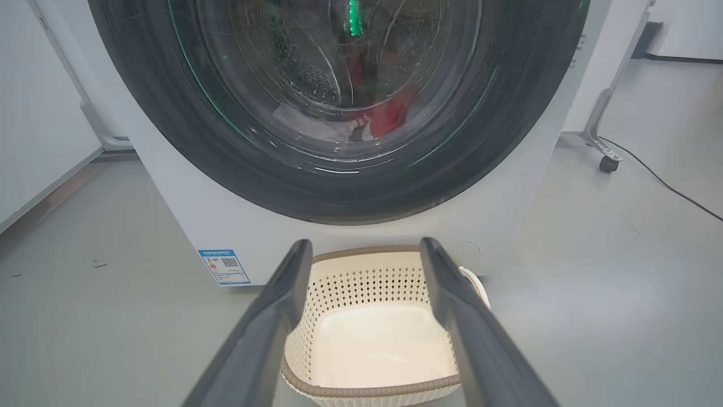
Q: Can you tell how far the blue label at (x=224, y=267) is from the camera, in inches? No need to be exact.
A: That's 19in.
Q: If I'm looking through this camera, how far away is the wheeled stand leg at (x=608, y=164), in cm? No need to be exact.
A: Looks like 89cm.
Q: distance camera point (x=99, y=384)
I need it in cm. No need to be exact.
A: I'd say 37cm.
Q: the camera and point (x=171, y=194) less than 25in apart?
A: Yes
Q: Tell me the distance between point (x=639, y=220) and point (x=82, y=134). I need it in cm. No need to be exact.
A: The distance is about 169cm.
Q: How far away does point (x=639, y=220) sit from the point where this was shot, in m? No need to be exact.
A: It's 0.75m away.
